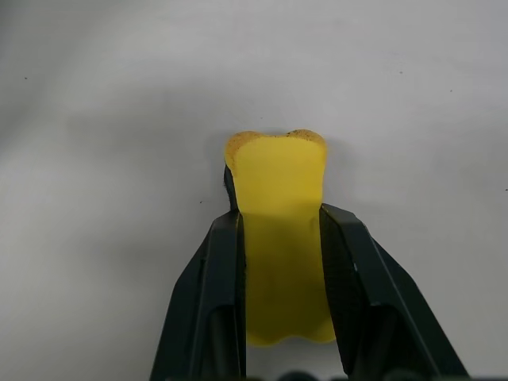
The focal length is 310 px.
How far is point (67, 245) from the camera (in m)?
0.108
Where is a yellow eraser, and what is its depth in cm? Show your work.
Position in the image: (282, 167)
Opposite edges: (275, 136), (284, 338)
Apparent size = sqrt((284 - 275)**2 + (338 - 136)**2) = 202 px
Real size ~ 6.1 cm
Depth = focal length * real size / apparent size = 310 * 6.1 / 202 = 9.4 cm
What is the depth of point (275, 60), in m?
0.140
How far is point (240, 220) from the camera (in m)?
0.087
